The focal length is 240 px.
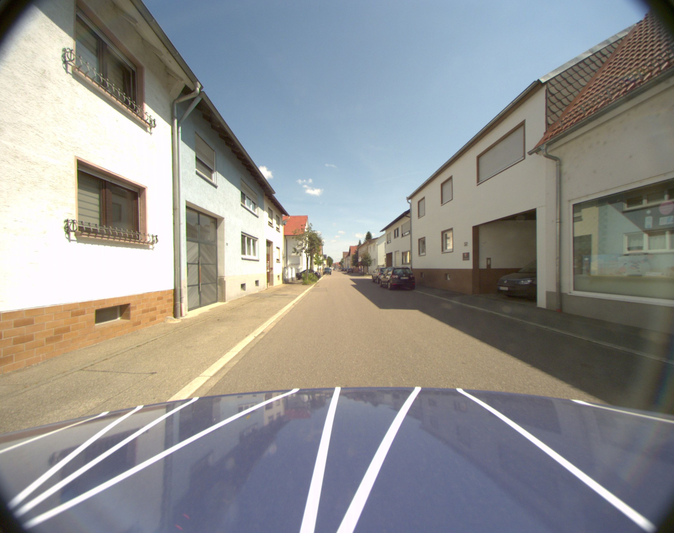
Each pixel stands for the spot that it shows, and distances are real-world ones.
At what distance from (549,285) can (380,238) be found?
3663 centimetres

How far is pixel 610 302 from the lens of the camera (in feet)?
19.5

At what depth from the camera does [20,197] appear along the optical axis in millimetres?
3457

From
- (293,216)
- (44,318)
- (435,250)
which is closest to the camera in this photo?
(44,318)

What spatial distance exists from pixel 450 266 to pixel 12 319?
15376mm

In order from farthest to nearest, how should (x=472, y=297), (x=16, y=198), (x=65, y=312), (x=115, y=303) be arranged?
(x=472, y=297), (x=115, y=303), (x=65, y=312), (x=16, y=198)

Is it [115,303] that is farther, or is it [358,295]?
[358,295]

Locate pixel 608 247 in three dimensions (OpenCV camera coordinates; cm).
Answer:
(743, -59, 652)

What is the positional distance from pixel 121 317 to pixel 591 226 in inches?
488

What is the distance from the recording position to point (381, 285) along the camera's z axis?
60.4 feet

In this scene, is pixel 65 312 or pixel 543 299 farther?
pixel 543 299

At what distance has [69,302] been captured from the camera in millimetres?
4105

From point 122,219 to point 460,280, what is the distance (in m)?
14.1

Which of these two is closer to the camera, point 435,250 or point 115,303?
point 115,303

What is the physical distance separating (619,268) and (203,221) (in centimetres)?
1373

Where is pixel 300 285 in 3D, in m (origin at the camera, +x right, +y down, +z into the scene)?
(-3.56, 1.51, 22.22)

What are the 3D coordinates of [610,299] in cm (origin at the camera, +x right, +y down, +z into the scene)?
(685, 76, 596)

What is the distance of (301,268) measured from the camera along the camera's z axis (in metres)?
34.0

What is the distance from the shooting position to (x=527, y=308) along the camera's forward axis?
27.6 ft

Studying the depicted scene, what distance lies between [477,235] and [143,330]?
1326 centimetres

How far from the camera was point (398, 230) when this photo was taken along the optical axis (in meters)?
26.3

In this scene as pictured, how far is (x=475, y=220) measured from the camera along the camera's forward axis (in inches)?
448

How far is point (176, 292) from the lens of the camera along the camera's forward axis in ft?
22.1
